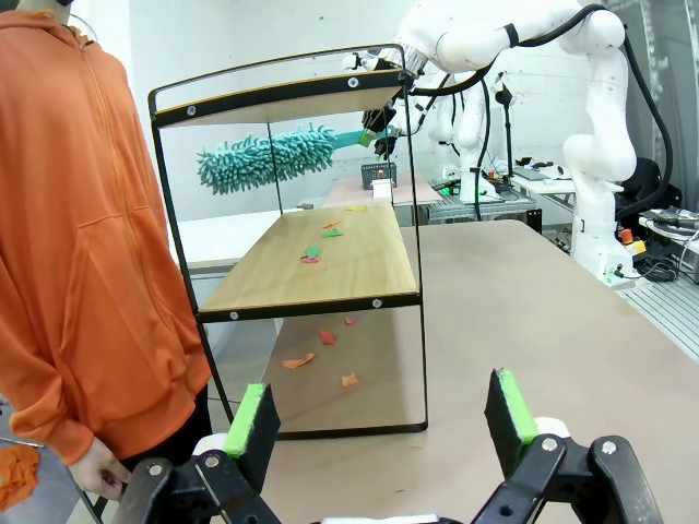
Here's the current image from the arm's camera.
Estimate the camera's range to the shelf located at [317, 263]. The camera is 42.2 cm from the shelf located at [317, 263].
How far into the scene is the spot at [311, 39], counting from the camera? 319.6 cm.
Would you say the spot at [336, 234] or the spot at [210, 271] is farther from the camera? That's the spot at [210, 271].
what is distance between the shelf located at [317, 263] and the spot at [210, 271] 75.8 cm or so.
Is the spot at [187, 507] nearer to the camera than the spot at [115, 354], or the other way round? The nearer one is the spot at [187, 507].
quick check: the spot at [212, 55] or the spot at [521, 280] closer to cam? Closer: the spot at [521, 280]
